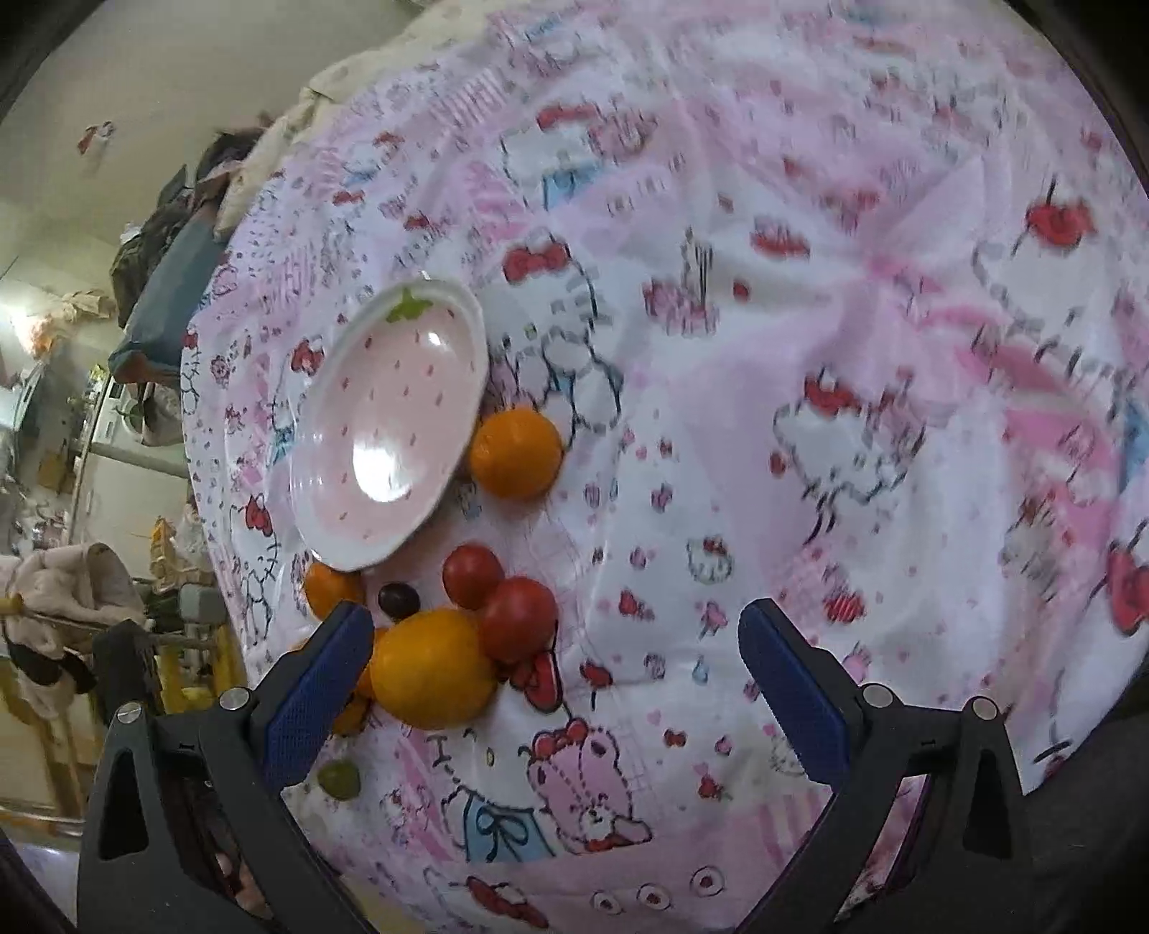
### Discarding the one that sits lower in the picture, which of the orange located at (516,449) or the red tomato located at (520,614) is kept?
the orange

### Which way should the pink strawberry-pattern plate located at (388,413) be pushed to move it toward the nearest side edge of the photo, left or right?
left

